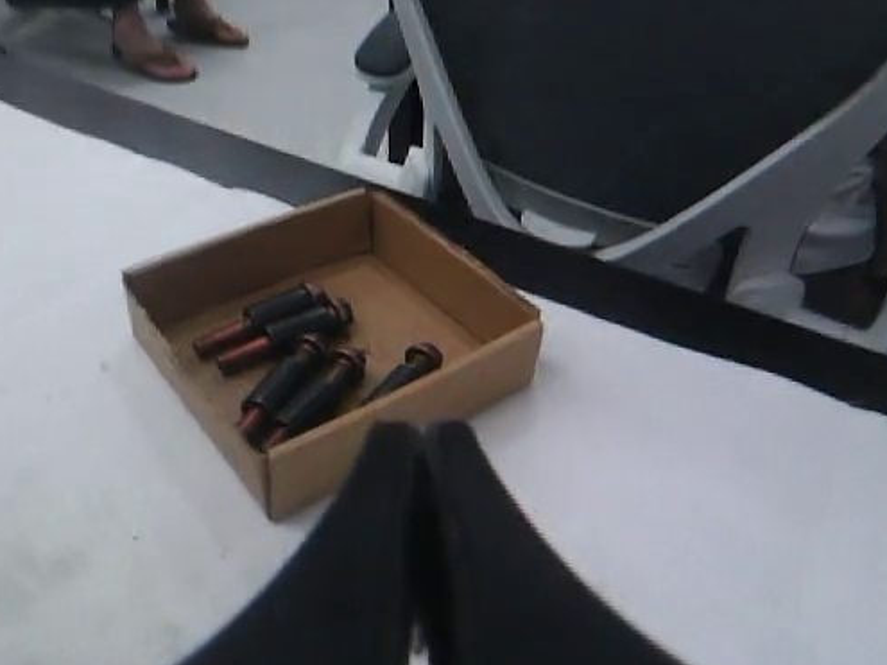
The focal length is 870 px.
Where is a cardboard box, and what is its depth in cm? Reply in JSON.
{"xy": [413, 287], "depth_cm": 51.6}
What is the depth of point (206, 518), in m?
0.380
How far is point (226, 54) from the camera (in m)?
2.681
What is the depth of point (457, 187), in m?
0.857
